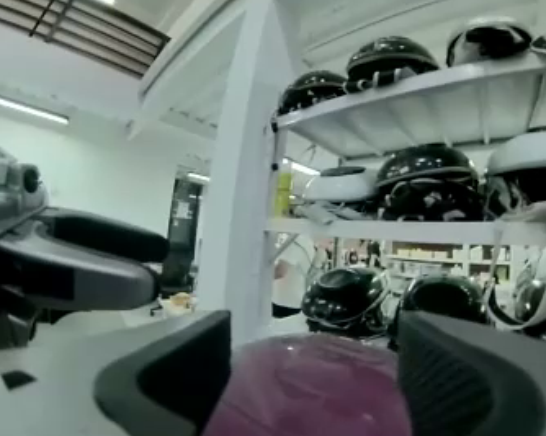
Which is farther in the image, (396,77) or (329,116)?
(329,116)

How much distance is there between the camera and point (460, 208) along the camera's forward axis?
509 mm

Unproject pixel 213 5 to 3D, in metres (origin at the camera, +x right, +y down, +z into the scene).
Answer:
(-0.493, -1.502, 1.414)

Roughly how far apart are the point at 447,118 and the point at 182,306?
79.42 inches

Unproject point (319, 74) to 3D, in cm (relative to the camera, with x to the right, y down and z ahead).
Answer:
(17.2, -57.3, 87.0)

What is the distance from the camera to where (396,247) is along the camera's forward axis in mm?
5073

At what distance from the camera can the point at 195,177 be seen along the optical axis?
15.940ft

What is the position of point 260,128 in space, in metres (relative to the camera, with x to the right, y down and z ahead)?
(-0.059, -0.377, 1.004)

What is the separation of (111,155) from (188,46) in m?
2.65

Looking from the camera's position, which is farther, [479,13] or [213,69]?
[213,69]

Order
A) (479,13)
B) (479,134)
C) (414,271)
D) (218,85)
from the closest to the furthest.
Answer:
(479,134) → (479,13) → (218,85) → (414,271)

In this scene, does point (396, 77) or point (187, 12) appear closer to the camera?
point (396, 77)

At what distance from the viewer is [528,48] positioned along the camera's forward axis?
31.6 centimetres

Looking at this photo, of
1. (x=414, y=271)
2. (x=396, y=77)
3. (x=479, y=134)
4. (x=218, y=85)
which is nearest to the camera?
(x=396, y=77)

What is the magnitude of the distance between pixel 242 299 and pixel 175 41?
7.317 ft

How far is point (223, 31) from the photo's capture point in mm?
1358

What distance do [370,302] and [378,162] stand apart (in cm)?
74.1

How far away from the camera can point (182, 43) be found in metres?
1.87

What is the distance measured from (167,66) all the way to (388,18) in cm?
211.3

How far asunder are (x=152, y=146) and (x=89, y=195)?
4.310 feet

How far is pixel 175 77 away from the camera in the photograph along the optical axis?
1.98m

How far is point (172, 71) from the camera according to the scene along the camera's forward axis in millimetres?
2024

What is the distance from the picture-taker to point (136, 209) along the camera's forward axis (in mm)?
3958
